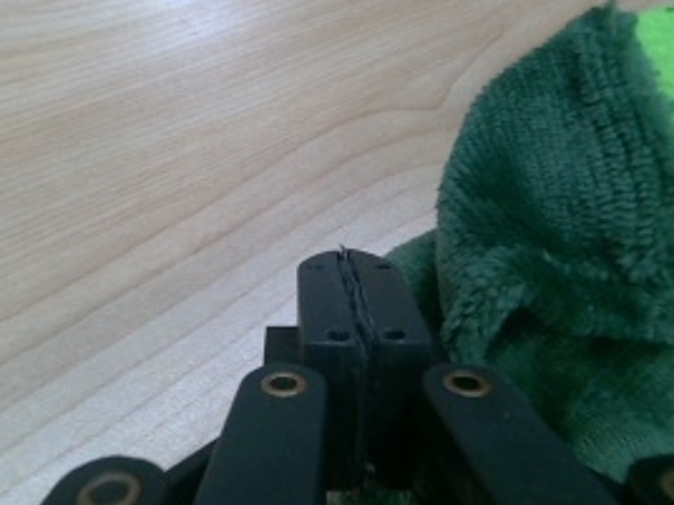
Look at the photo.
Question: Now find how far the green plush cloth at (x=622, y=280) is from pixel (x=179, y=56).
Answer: 0.159 meters

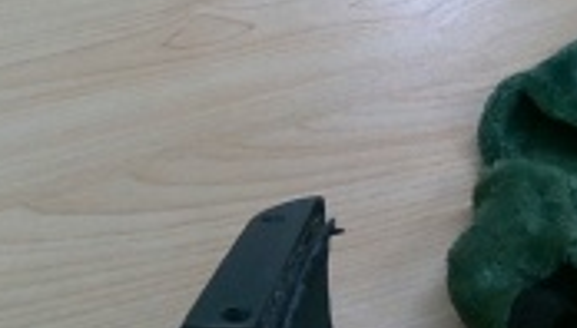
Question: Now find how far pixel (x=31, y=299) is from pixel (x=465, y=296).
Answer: 0.114 meters

